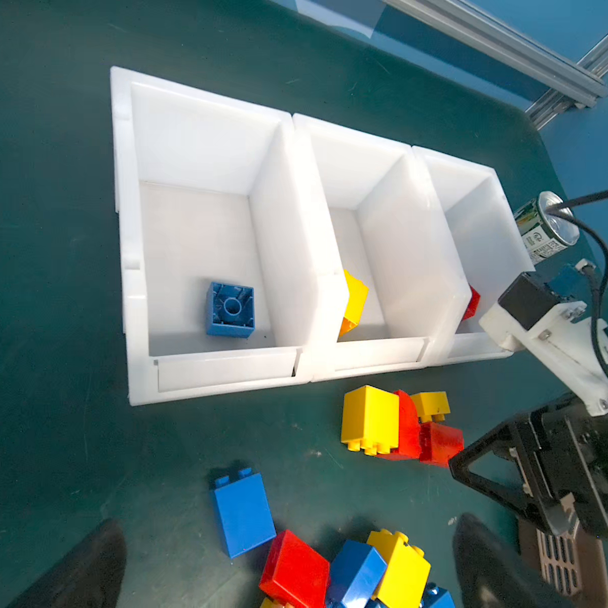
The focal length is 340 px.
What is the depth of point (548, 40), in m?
0.57
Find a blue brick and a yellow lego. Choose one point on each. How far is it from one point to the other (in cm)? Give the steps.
Blue brick: at (241, 505), depth: about 21.1 cm
Yellow lego: at (370, 414), depth: about 25.2 cm
Gap in the image plane: about 9.9 cm
Depth gap = 25.2 - 21.1 = 4.1 cm
Total distance = sqrt(gap in the image plane^2 + depth gap^2) = sqrt(9.9^2 + 4.1^2) = 10.7 cm
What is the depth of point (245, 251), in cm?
28.5
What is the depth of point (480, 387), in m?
0.35
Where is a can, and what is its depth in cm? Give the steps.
Position in the image: (549, 235)
Edge pixels: (530, 200), (558, 252)
Apparent size = sqrt((558 - 530)^2 + (252 - 200)^2) = 59 px
Physical size: about 7.2 cm
Distance from the camera = focal length * physical size / apparent size = 340 * 7.2 / 59 = 41.5 cm
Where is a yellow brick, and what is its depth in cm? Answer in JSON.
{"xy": [431, 402], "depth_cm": 29.8}
